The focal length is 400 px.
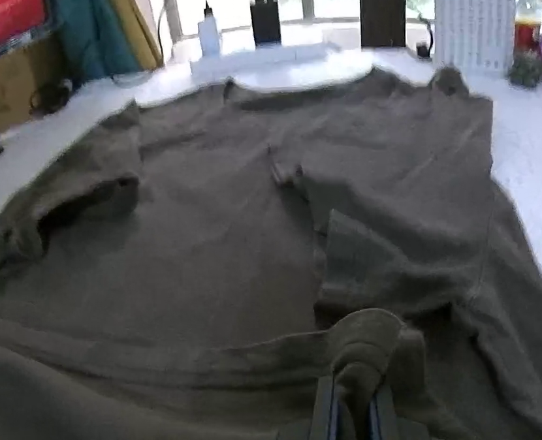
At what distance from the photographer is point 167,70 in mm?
617

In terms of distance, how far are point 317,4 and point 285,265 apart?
2076 mm

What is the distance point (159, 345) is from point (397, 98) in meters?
0.296

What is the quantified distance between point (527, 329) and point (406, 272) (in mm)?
58

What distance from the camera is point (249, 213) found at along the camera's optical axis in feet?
0.804

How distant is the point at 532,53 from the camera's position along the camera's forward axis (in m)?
0.366

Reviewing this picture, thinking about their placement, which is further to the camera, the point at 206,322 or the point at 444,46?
the point at 444,46

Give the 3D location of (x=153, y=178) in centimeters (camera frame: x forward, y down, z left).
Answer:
(30.9, -3.4, 9.3)

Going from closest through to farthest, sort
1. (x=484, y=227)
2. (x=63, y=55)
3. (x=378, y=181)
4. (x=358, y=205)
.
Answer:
(x=484, y=227) < (x=358, y=205) < (x=378, y=181) < (x=63, y=55)

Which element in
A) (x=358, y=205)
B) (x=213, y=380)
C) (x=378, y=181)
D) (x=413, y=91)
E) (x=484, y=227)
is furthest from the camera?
(x=413, y=91)

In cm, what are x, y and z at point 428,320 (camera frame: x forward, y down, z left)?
(15.1, 4.1, -6.4)

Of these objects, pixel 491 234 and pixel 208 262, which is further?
pixel 208 262

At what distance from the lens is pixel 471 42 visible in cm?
39.1

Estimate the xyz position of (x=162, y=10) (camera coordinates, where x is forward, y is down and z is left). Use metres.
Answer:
(1.996, -1.189, 0.654)

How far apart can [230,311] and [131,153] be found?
228 millimetres

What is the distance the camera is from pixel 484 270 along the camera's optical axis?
15.8 cm

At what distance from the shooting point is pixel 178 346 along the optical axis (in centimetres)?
17.3

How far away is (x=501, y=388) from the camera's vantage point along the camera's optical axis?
0.118 meters

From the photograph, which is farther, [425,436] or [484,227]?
[484,227]

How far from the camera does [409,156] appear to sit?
10.16 inches

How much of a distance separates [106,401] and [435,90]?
330mm

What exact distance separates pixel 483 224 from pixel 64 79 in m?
0.730

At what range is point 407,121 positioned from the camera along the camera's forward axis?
0.300 metres
